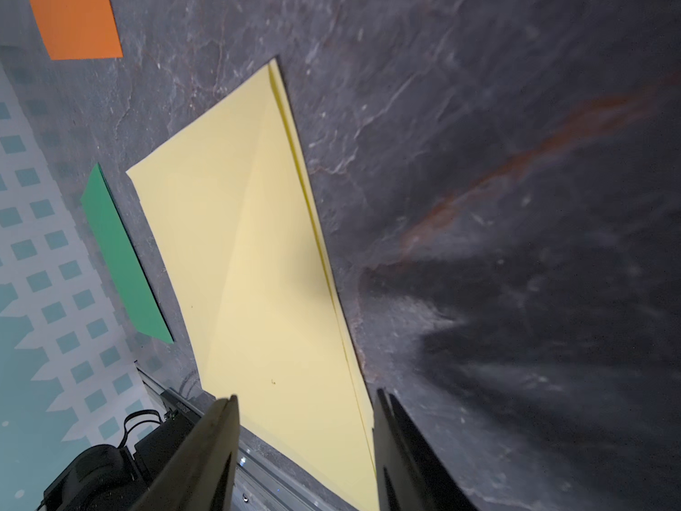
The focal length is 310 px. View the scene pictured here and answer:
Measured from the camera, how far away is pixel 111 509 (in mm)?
287

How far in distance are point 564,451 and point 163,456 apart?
402mm

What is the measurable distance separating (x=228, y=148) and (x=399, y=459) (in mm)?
119

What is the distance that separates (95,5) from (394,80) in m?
0.20

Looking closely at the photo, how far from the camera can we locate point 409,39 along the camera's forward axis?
0.235 ft

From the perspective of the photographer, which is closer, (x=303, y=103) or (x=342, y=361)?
(x=303, y=103)

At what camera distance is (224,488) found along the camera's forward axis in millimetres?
88

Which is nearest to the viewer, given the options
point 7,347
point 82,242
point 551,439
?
point 551,439

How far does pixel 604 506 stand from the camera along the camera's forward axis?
86mm

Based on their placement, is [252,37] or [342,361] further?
[342,361]

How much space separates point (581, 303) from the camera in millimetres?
72

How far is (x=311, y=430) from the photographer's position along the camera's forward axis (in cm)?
17.0

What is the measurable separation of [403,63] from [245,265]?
0.367 feet

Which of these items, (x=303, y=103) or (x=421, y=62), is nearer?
(x=421, y=62)

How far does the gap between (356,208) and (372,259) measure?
0.02m

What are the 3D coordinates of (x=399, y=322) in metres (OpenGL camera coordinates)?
(0.018, -0.021, -0.105)

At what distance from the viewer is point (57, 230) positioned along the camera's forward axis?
0.53 m

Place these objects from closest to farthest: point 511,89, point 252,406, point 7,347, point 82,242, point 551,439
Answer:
point 511,89, point 551,439, point 252,406, point 7,347, point 82,242

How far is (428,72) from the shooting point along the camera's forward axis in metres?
0.07

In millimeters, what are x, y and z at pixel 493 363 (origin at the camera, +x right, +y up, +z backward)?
(40, -27, -89)

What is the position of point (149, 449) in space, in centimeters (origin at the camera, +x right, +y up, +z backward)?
(-22.6, -21.4, -33.8)

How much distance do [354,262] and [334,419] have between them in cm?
8.5

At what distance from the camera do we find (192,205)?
168 mm
